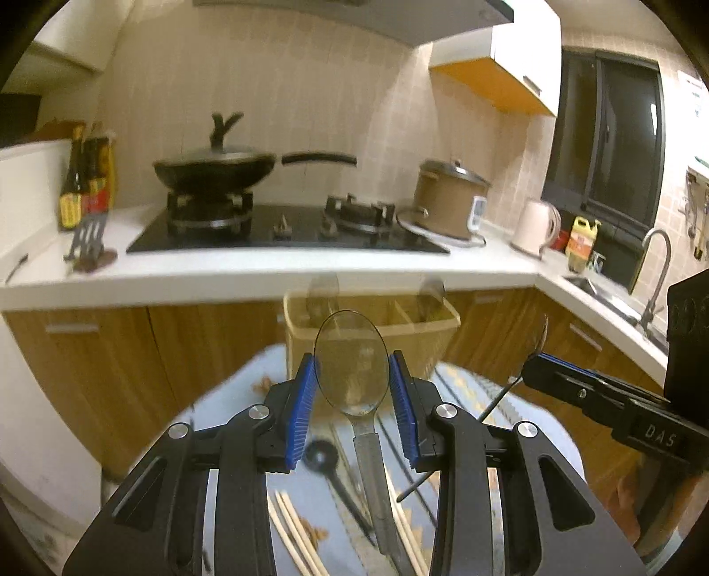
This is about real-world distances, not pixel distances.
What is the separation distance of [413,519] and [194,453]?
0.864ft

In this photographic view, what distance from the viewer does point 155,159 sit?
0.642 metres

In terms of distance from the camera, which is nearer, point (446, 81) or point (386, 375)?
point (386, 375)

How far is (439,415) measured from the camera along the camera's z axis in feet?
0.249

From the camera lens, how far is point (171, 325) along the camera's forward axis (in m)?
0.382

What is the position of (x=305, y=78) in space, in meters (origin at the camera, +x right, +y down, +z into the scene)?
(-0.170, -0.747, 0.718)

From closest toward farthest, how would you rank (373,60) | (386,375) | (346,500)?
1. (386,375)
2. (346,500)
3. (373,60)

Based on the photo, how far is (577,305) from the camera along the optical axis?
2.080ft

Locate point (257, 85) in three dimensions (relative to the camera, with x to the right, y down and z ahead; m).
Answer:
(-0.323, -0.692, 0.670)

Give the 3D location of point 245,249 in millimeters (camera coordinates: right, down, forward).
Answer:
(-193, -78, 453)

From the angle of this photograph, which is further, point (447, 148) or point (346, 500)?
point (447, 148)

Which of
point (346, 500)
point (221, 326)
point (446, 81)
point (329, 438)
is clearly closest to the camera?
point (346, 500)

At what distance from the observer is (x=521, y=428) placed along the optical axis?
6.5 cm

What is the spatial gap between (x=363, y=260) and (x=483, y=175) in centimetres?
112.9

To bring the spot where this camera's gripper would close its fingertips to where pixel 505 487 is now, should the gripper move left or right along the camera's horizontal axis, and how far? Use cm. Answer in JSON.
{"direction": "right", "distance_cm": 4.4}

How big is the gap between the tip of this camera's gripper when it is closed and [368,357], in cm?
1.3

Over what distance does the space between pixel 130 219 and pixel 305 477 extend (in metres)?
0.736

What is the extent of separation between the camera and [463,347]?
79.9 cm

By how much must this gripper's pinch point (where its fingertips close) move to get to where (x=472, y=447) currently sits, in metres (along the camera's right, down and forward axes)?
(0.033, 0.008, -0.069)

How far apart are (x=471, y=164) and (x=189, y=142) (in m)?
1.241

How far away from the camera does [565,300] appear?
676mm

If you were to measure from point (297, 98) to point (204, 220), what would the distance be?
57.2 cm

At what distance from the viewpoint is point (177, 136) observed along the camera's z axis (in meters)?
0.643

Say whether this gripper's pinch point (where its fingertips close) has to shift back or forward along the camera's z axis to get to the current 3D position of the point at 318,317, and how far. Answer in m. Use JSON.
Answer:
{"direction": "forward", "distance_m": 0.171}

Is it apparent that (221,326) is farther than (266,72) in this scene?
No

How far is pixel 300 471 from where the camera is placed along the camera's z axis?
247 mm

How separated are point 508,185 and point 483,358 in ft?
2.896
